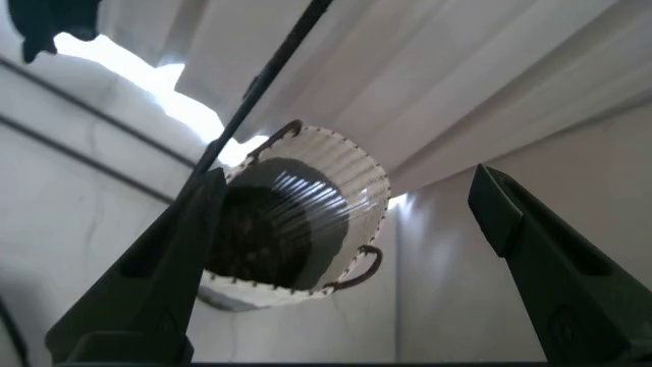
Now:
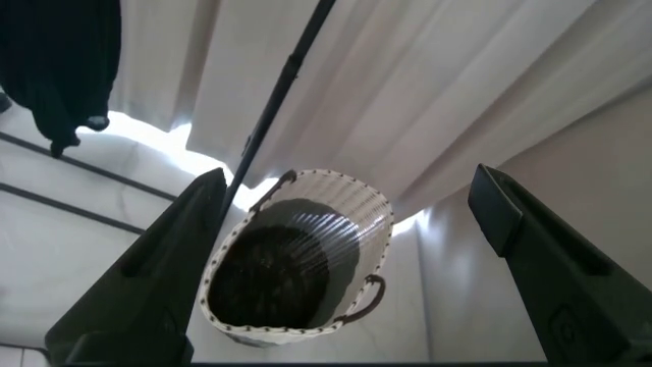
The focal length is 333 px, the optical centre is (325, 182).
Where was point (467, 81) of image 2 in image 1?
[482, 65]
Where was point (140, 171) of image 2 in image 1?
[117, 106]
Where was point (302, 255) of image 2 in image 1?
[283, 223]
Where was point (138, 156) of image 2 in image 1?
[117, 89]
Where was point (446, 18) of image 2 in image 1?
out of view
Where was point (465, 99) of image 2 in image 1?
[475, 84]
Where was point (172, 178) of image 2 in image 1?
[154, 120]
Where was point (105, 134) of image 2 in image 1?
[83, 58]
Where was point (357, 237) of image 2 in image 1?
[347, 209]
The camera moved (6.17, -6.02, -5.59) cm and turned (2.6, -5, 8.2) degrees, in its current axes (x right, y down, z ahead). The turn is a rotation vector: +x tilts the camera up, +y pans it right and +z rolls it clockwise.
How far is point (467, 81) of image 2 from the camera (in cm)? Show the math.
Match in image 1: (482, 65)
Lens distortion: small
With the camera's turn undone = (482, 65) rotated by (-2.6, 5, -8.2) degrees = (498, 53)
Parallax in x = 498 - 467 = 31 px
Pixels from centre = 498 - 325 = 173 px
Depth = (focal length × move right - pixels from centre × move ahead) / parallax = (333 × 6.17 - 173 × (-5.59)) / 31 = (2054.61 - (-967.07)) / 31 = 3021.68 / 31 = 97.5 cm
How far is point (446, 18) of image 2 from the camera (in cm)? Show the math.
Match in image 1: out of view, so can't triangulate
Depth ≈ 83.8 cm
